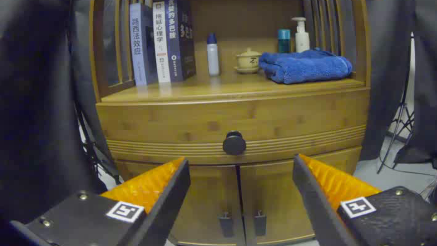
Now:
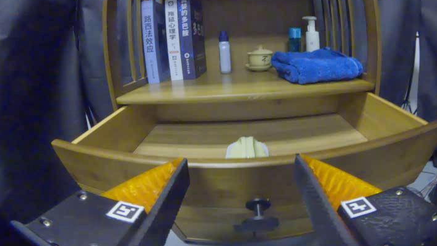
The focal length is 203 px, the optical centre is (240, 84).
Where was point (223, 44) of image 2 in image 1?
[211, 47]
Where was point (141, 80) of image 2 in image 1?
[128, 82]
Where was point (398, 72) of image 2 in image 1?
[393, 73]
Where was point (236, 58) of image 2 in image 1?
[224, 60]
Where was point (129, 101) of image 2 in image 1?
[114, 101]
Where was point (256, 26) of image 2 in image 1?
[245, 29]
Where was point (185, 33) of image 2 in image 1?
[172, 35]
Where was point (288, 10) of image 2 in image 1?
[277, 12]
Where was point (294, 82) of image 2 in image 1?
[280, 82]
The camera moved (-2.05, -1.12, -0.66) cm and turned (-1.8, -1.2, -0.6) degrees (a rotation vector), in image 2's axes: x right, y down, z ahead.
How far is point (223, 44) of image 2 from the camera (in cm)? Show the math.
Match in image 1: (211, 47)
Lens distortion: too large to triangulate
Depth: about 58.0 cm
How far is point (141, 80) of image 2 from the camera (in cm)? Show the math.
Match in image 1: (128, 82)
Lens distortion: too large to triangulate
Depth: about 46.5 cm
